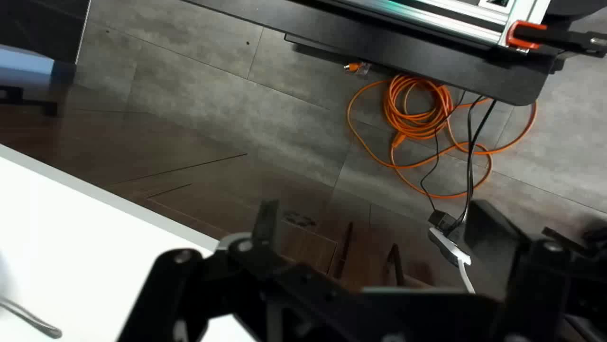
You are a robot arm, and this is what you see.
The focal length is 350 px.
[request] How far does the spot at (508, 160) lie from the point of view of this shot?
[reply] 1.190 m
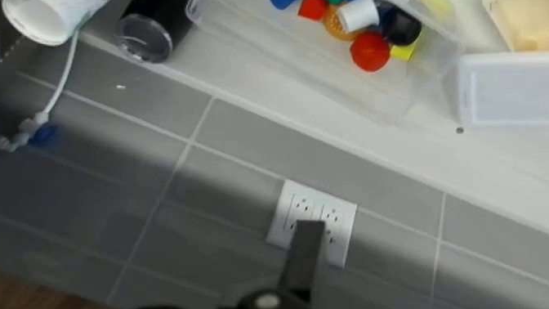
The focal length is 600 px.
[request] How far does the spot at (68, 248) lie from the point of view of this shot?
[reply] 0.699 m
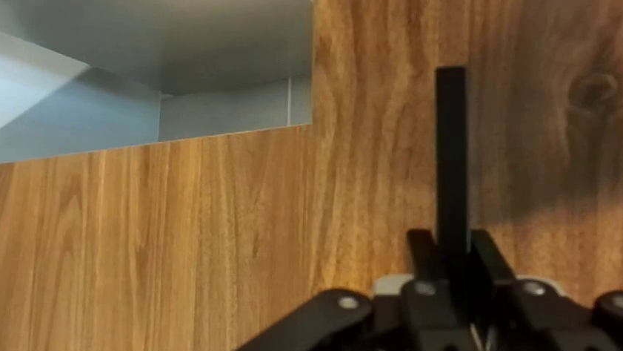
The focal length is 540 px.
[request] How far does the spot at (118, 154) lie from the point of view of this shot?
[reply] 0.532 m
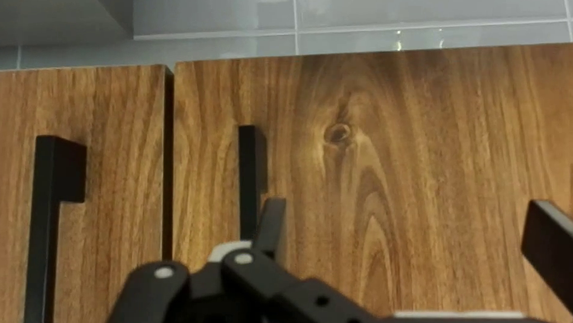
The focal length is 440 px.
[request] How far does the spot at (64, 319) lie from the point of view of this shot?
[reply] 0.264 m
